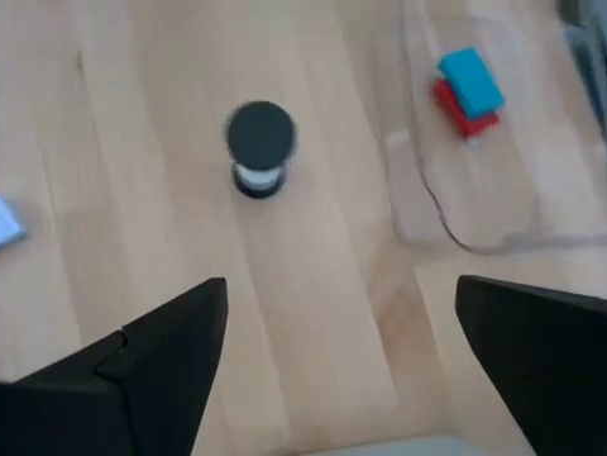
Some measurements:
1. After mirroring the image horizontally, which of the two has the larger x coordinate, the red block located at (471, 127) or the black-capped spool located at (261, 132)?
the black-capped spool
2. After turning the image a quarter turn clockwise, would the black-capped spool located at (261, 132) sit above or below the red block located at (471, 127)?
above
